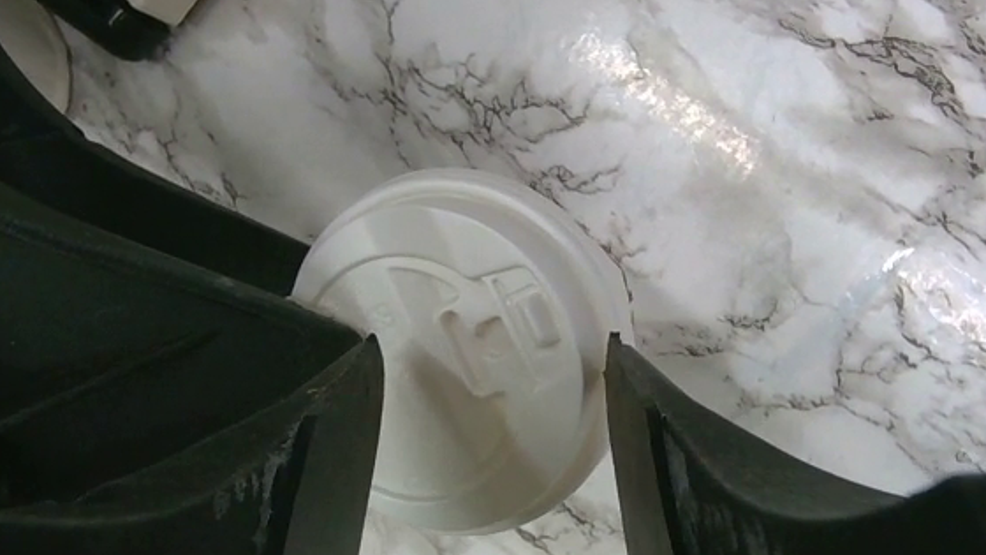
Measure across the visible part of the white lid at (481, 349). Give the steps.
True span ≈ 8.3 cm
Opposite edges: (416, 175), (542, 512)
Span in pixels = √((542 - 416)² + (512 - 175)²) = 360 px
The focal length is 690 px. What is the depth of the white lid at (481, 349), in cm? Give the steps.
Depth = focal length · true span / span in pixels = 690 · 8.3 / 360 = 15.9 cm
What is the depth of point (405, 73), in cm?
29.0
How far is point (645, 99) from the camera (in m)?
0.262
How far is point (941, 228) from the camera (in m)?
0.234
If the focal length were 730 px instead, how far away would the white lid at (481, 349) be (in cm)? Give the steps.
Depth = focal length · true span / span in pixels = 730 · 8.3 / 360 = 16.8 cm
